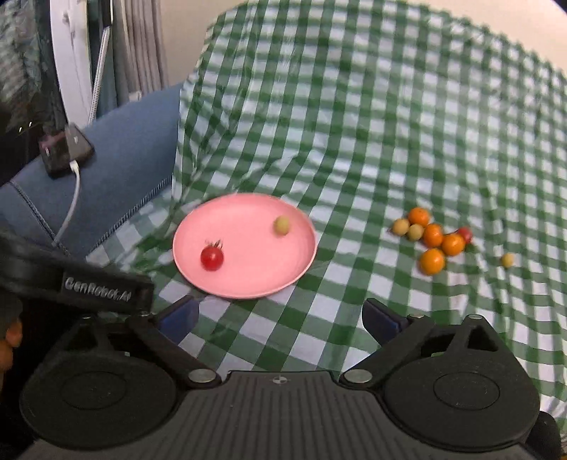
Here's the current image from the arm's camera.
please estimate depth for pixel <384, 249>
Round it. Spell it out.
Thirty-nine centimetres
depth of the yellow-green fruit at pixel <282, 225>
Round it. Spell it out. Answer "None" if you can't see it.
Thirty-nine centimetres
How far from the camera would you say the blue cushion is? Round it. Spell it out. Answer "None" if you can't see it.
Thirty-three centimetres
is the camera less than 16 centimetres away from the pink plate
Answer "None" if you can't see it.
No
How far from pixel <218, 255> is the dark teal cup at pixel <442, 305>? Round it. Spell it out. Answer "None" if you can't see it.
None
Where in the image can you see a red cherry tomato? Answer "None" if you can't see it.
<212, 257>
